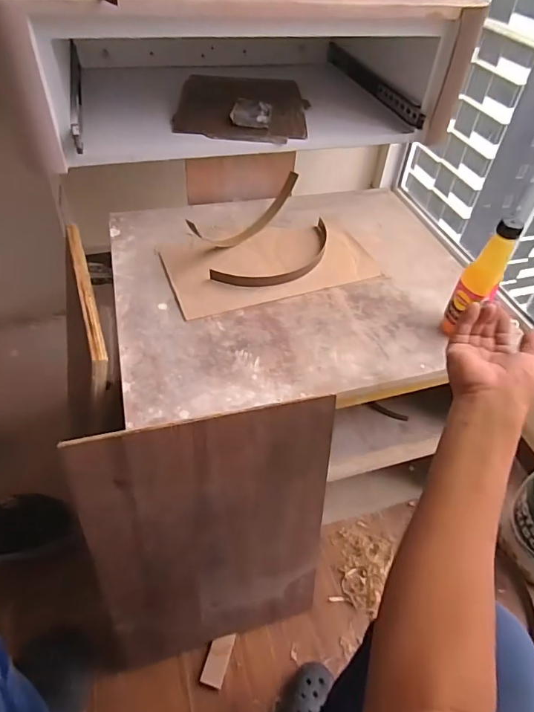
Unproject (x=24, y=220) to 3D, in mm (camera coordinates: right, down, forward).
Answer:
(-579, -330, 1073)

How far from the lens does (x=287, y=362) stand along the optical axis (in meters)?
0.653

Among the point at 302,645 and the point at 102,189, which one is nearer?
the point at 302,645

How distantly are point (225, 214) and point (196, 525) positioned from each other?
55.9cm

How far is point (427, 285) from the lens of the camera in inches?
30.94

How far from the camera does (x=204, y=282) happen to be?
2.436ft

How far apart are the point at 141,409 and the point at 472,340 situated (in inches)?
16.03

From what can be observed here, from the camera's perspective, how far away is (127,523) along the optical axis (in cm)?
62.0

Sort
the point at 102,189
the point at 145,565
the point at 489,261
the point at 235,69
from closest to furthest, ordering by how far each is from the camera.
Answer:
1. the point at 489,261
2. the point at 145,565
3. the point at 235,69
4. the point at 102,189

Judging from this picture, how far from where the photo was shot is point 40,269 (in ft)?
3.929

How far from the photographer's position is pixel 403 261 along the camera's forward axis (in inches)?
32.75

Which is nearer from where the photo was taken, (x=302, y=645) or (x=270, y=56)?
(x=302, y=645)

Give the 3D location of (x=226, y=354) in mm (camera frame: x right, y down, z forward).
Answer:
(-57, -6, 657)

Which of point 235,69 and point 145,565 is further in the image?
point 235,69

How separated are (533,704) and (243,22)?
0.917 m

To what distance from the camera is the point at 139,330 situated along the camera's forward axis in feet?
2.214

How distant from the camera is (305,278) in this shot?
0.773 metres

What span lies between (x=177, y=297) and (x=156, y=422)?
0.735 ft

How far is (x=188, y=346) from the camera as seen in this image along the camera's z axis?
0.661 m

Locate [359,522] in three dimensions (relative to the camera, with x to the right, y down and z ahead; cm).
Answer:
(19.6, 34.2, 100.5)

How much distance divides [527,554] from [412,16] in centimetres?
99.8

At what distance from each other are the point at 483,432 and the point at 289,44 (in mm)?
1149

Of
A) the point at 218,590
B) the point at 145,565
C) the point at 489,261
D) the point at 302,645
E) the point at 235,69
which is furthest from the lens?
the point at 235,69
